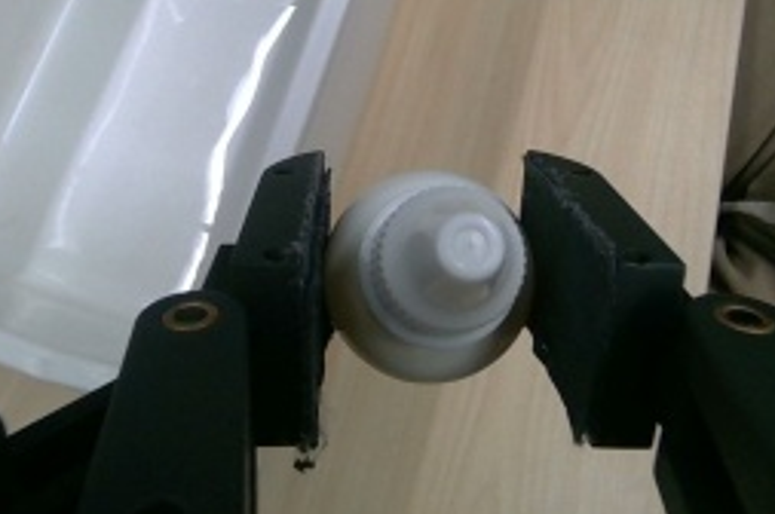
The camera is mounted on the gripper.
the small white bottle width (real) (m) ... 0.03
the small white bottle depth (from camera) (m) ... 0.08
